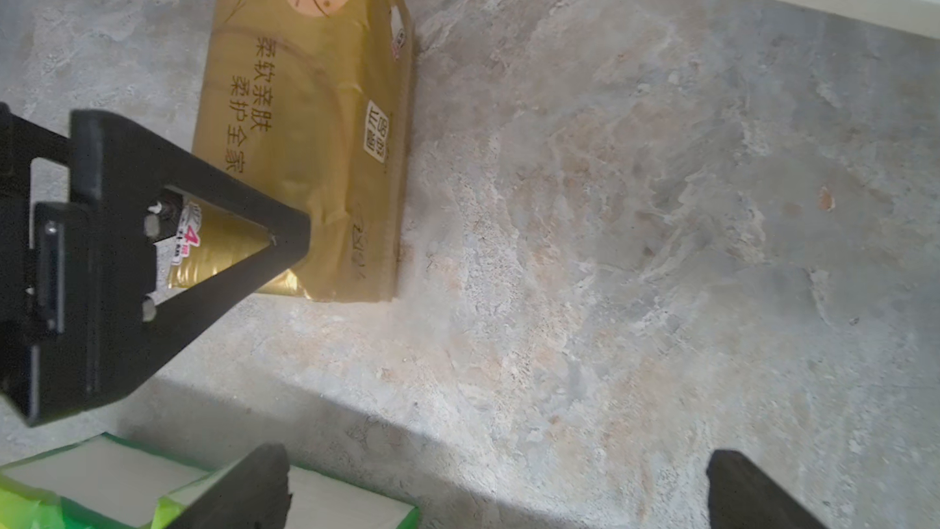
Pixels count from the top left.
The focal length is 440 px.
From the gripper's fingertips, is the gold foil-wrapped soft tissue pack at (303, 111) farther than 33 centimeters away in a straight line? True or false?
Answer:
False
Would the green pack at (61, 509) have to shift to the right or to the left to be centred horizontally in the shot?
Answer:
Right
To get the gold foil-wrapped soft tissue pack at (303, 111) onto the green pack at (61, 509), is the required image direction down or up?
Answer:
Down
